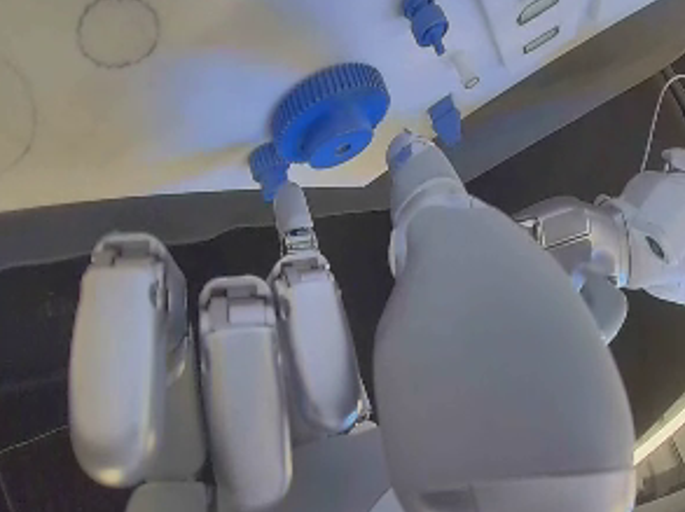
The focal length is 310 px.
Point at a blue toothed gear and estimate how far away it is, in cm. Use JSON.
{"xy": [326, 118], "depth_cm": 13.7}
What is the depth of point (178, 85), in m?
0.091
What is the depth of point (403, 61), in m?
0.148
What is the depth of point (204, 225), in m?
0.223
